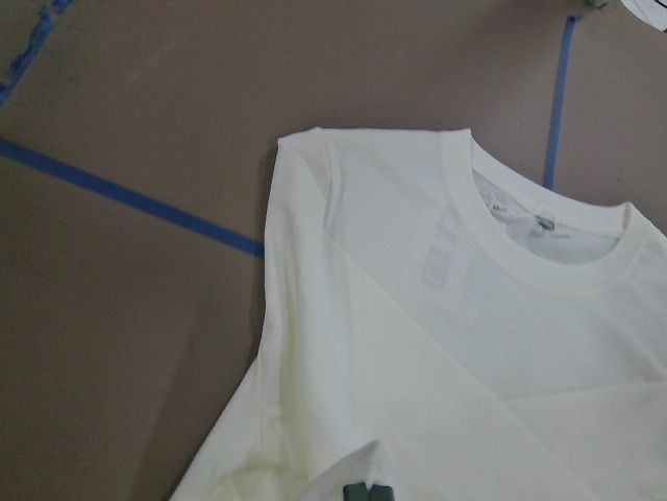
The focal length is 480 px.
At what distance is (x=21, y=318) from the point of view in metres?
0.27

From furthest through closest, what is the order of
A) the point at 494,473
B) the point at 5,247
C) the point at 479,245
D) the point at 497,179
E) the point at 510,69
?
the point at 510,69
the point at 497,179
the point at 479,245
the point at 494,473
the point at 5,247

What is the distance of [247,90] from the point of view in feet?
1.17

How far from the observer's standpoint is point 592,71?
18.77 inches

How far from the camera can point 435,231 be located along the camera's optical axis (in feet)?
1.21

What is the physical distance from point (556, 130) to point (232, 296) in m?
0.33

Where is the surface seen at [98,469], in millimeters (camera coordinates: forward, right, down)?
(262, -128, 117)

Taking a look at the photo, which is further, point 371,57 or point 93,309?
point 371,57

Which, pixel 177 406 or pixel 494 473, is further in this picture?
pixel 494 473

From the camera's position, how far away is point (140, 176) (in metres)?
0.31

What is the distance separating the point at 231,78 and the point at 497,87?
0.23m

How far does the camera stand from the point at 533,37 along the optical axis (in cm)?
46.5

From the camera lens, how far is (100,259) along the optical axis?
0.29 m

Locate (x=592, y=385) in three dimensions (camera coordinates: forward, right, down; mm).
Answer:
(367, 196, 100)

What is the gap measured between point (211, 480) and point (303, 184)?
0.650 feet

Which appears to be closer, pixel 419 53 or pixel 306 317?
pixel 306 317

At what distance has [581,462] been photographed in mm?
345

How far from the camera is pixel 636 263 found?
42.2 cm

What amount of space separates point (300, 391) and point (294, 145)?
17.4cm

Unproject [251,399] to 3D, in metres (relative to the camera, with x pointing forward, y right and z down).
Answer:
(0.294, -0.050, 0.088)

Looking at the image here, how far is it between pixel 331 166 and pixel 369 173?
0.098 ft

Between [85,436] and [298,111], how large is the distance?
0.26 meters

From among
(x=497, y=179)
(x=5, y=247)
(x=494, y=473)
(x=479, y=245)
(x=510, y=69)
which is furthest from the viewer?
(x=510, y=69)
